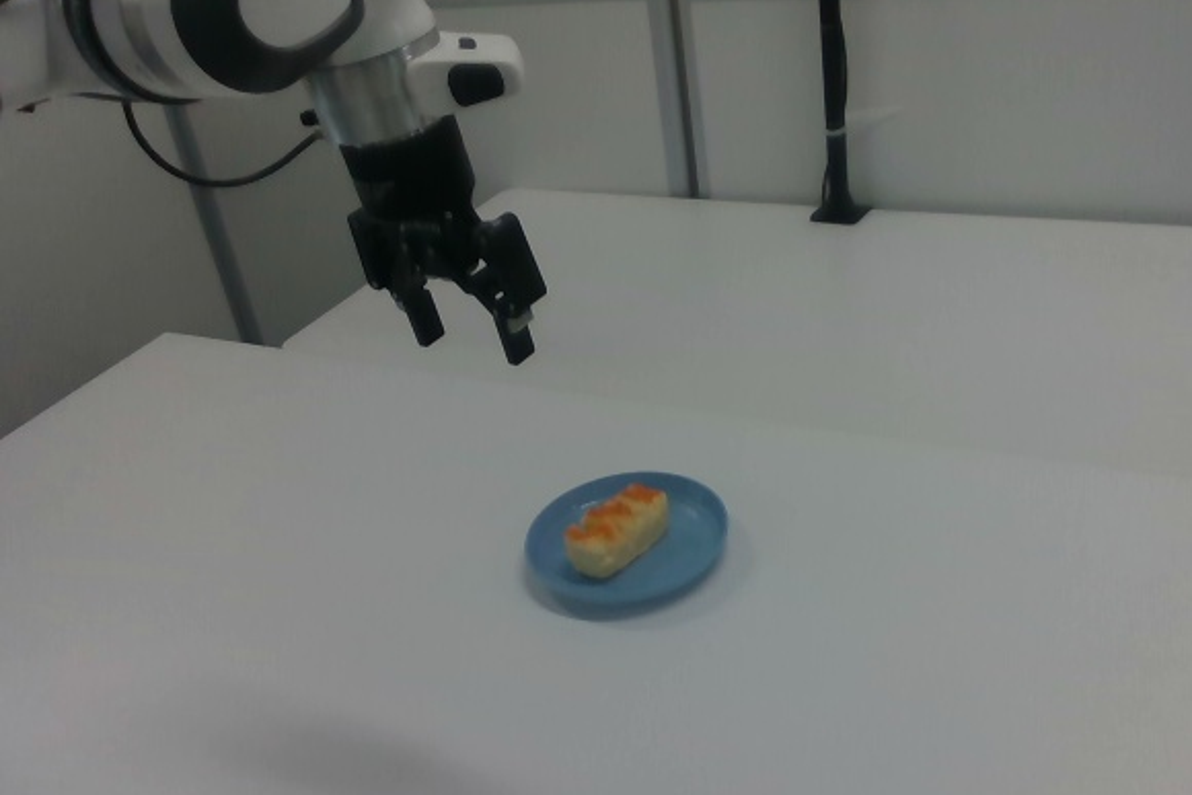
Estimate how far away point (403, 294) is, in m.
0.873
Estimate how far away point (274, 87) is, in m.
0.673
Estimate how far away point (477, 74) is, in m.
0.747
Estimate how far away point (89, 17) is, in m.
0.668
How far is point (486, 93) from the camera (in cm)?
75.4
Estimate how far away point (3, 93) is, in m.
0.660
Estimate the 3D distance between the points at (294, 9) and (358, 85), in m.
0.080
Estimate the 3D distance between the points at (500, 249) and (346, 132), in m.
0.115
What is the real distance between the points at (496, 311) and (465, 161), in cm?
9.7
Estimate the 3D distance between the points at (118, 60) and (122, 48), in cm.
1.3
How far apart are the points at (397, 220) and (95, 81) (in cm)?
18.5
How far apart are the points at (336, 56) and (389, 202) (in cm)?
9.5
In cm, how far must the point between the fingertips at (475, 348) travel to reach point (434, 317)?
4.6
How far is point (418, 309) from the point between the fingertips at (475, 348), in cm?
5.2
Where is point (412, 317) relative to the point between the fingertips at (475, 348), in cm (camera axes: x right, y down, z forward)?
-4.6, -2.2, 0.6
